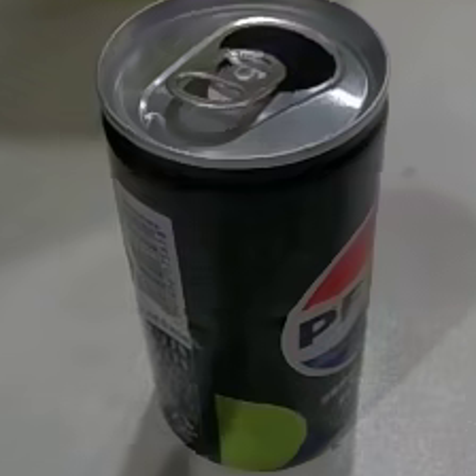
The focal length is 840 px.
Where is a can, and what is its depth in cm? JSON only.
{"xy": [245, 164], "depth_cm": 13.2}
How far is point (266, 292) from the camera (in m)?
0.152
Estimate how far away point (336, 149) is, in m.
0.136
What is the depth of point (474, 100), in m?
0.306
